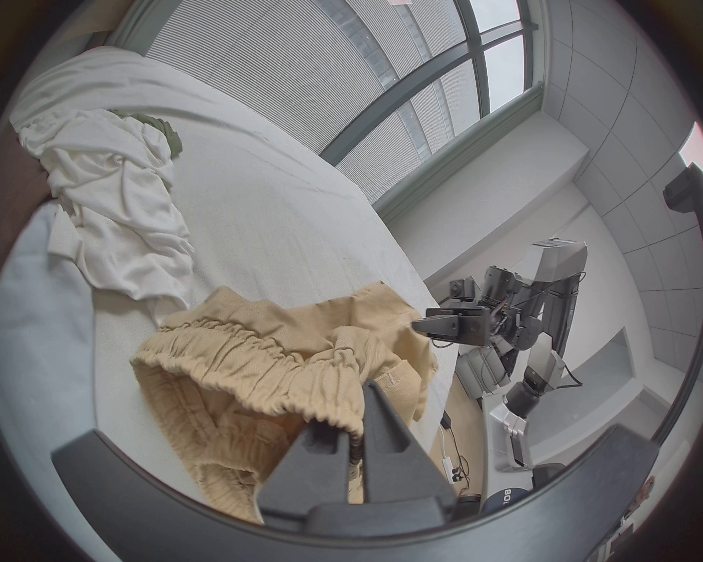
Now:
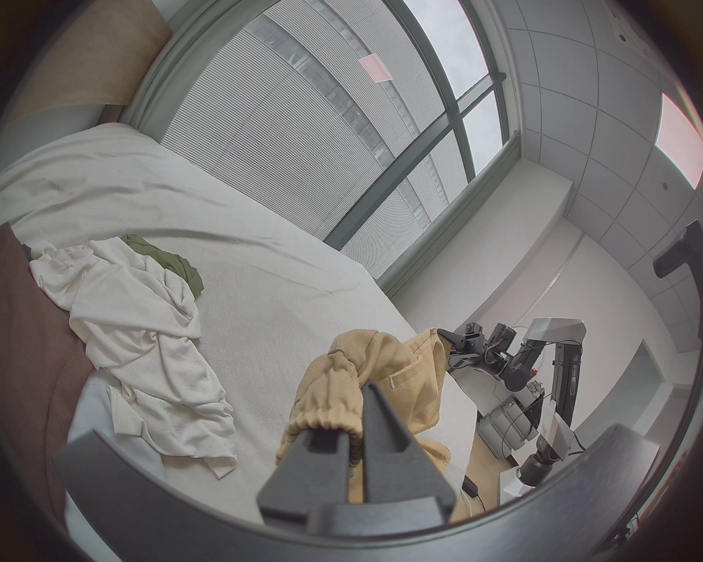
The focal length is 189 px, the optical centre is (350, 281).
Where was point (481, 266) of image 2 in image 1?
[480, 206]
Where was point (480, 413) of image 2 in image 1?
[459, 354]
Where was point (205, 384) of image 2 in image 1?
[165, 216]
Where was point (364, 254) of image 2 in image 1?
[359, 176]
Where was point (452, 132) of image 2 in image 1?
[469, 61]
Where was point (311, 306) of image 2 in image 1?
[300, 194]
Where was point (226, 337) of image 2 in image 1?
[201, 192]
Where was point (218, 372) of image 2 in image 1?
[184, 215]
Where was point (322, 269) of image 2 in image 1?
[315, 172]
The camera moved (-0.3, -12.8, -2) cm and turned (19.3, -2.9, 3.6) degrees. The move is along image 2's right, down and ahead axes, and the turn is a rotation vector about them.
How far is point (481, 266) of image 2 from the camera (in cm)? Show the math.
In image 1: (480, 206)
Lens distortion: too large to triangulate
Depth by eye ≈ 181.5 cm
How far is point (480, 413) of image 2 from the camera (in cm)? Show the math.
In image 1: (459, 354)
Lens distortion: too large to triangulate
Depth by eye ≈ 185.6 cm
